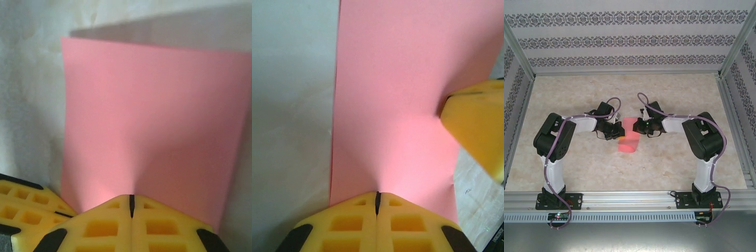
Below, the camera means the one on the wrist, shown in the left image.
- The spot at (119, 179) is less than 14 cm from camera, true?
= Yes
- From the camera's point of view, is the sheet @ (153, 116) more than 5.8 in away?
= No
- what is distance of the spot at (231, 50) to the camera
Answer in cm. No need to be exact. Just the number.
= 6
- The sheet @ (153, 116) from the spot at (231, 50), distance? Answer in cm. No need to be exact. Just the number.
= 4
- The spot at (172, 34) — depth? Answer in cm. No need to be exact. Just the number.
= 7
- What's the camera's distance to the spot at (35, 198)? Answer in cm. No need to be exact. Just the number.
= 13
